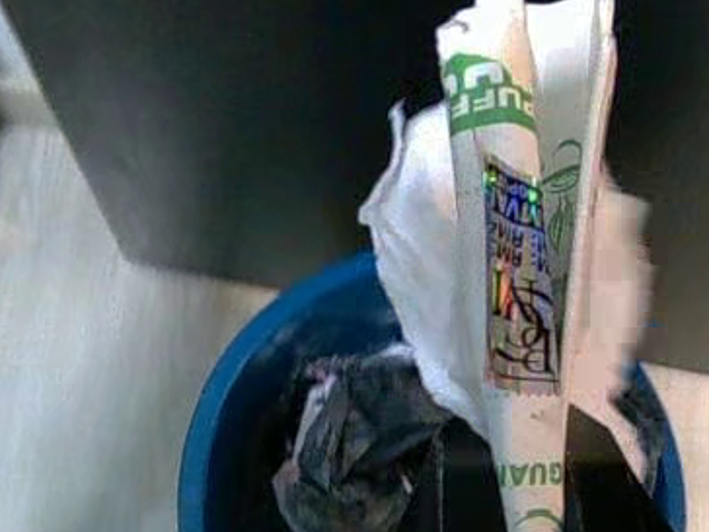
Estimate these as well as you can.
* **depth of the wrapper at 513,250:** 9 centimeters
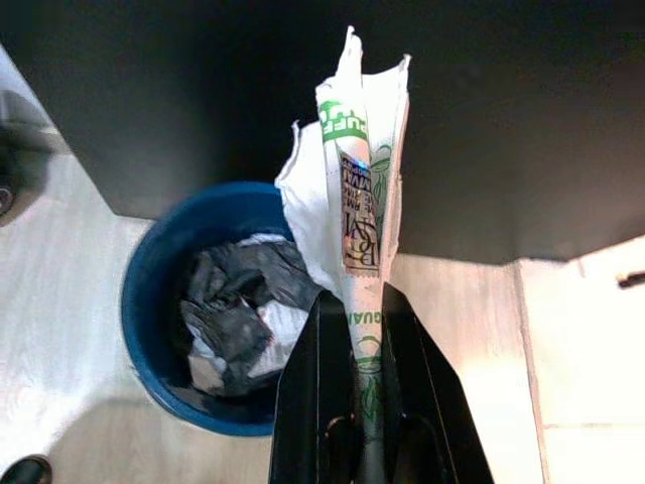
* **depth of point 268,340:** 56 centimeters
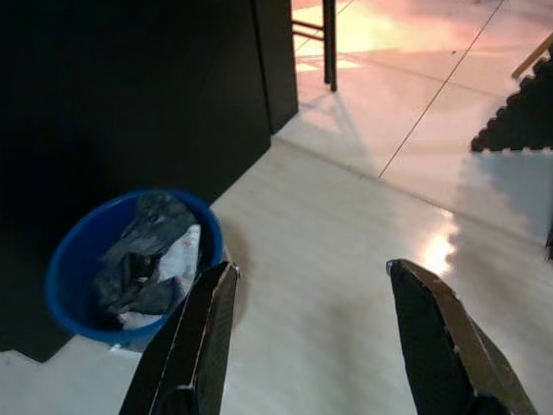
* **depth of the blue bin at 128,267:** 74 centimeters
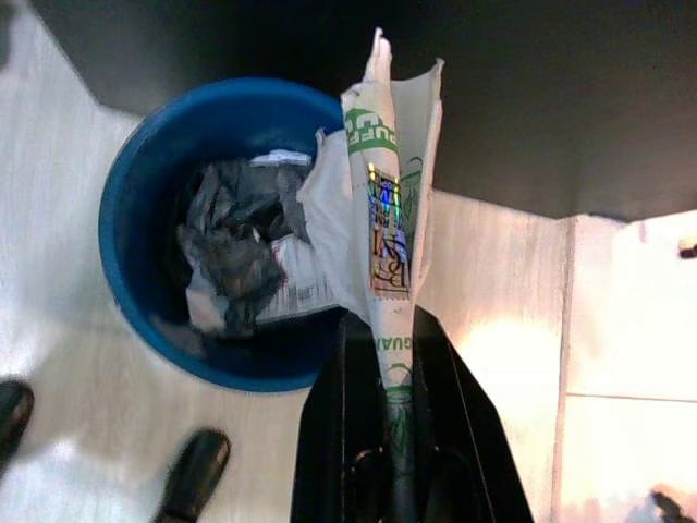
* **depth of the crumpled white printed wrapper at 381,217:** 9 centimeters
